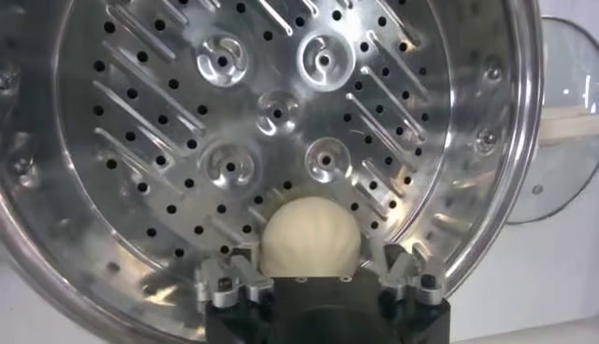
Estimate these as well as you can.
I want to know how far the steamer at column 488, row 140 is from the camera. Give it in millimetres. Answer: approx. 209 mm
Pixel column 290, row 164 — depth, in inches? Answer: approx. 8.8 in
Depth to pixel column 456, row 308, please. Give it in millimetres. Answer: approx. 464 mm
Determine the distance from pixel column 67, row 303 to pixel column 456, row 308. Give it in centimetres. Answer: approx. 49.0 cm
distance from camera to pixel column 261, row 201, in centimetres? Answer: approx. 22.7 cm
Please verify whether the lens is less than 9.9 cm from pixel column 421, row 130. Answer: no
